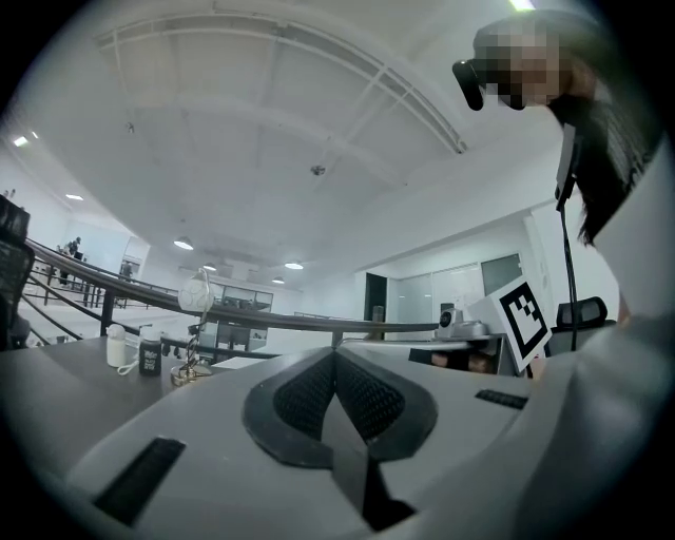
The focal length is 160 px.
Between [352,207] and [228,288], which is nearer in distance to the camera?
[352,207]

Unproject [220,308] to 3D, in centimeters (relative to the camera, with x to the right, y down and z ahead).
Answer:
(-56.0, 18.9, 66.6)

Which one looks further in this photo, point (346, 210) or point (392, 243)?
point (346, 210)

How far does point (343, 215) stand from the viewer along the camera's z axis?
3979 mm

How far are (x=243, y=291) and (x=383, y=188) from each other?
5973 millimetres

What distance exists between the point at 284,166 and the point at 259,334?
245.52 inches

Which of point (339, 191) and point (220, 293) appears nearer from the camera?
point (339, 191)

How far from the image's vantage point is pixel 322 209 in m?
3.794

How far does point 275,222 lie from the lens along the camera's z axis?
4229 mm

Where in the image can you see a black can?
(150, 357)

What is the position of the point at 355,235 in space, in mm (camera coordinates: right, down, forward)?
(503, -865, 3965)

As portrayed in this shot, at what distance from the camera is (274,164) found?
2.597 m

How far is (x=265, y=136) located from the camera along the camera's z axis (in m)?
2.060

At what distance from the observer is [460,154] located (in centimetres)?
184.3

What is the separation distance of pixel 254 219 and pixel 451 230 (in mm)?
4590

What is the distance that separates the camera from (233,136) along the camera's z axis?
1957 millimetres

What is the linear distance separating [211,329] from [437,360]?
6.980m

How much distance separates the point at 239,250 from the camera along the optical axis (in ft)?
18.649

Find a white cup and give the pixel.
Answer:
(115,346)
